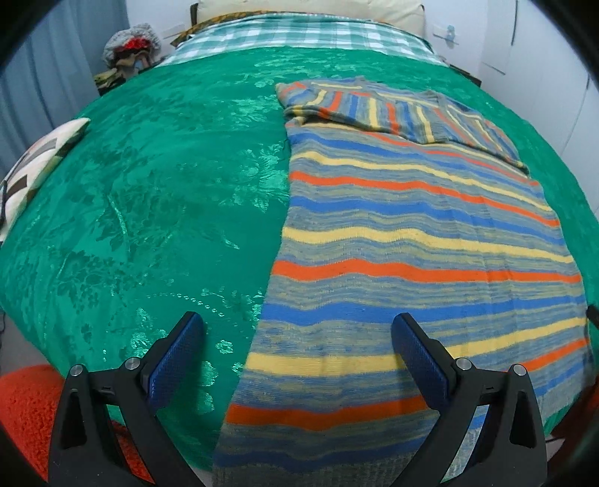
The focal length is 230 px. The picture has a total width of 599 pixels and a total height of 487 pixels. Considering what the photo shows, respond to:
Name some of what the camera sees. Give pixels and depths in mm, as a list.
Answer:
- striped knit sweater (430,240): 143 mm

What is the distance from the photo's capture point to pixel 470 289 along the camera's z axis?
0.401 feet

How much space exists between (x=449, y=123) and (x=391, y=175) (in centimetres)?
23.0

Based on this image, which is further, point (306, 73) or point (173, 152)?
point (306, 73)

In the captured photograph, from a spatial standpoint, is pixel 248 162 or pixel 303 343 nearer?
pixel 303 343

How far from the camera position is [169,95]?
0.373 meters

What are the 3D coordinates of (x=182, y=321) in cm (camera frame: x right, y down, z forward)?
(-5.6, 3.6, 10.0)

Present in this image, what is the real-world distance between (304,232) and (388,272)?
0.057 metres

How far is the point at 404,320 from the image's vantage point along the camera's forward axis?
0.326 feet

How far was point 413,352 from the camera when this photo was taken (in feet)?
0.274

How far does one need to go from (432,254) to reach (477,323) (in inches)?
2.27

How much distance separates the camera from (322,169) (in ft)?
0.595

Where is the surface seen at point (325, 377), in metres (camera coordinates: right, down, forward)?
(0.014, 0.061, 0.098)

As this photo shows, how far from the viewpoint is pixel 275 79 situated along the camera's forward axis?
0.355 m

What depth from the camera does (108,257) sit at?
13.7cm

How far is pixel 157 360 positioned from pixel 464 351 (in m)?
0.157

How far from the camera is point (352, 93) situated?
12.00 inches

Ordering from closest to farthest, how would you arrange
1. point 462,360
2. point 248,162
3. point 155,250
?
point 462,360
point 155,250
point 248,162
